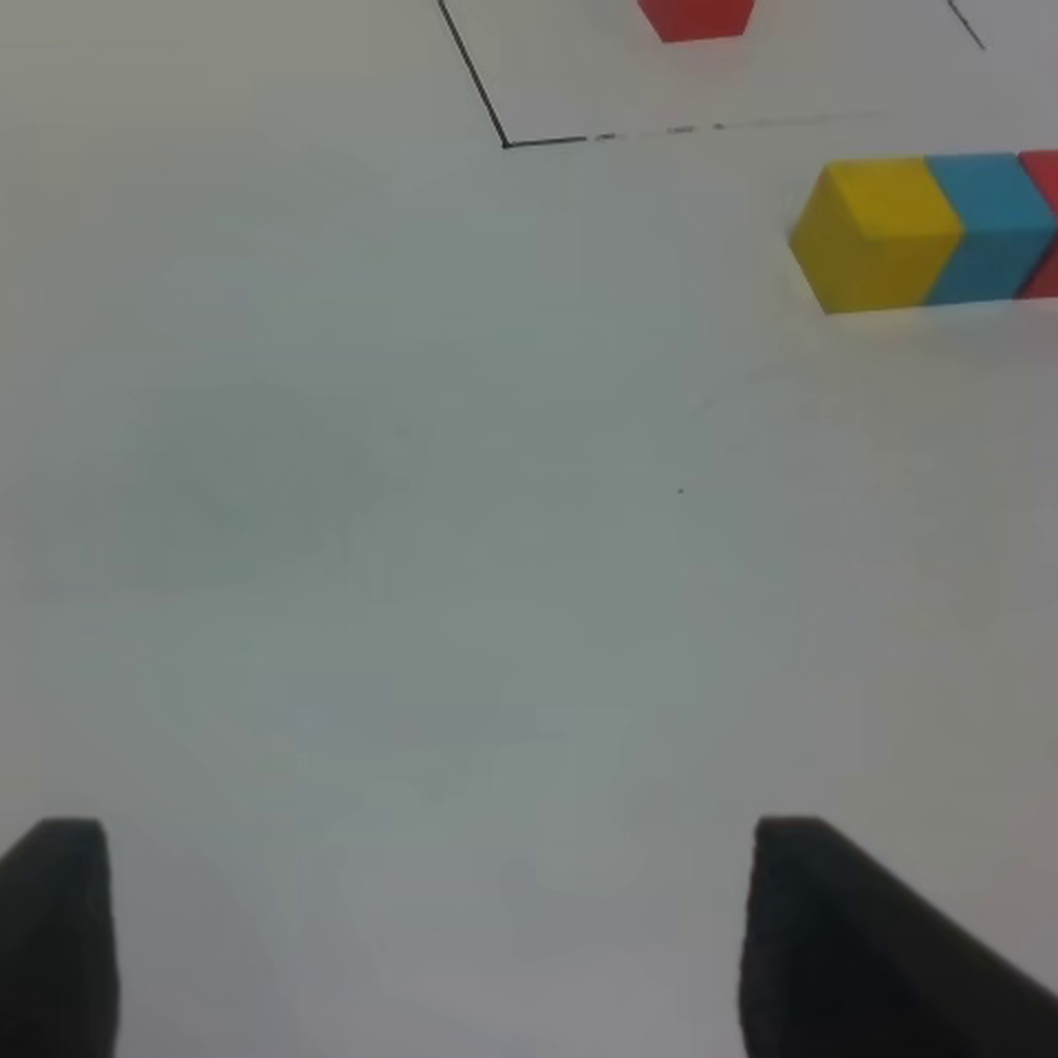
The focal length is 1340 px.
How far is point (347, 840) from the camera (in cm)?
35.6
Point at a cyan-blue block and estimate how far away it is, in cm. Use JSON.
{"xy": [1008, 221], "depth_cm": 46.7}
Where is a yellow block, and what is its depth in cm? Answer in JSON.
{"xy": [876, 236], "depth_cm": 45.9}
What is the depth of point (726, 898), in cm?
35.6
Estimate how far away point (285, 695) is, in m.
0.379
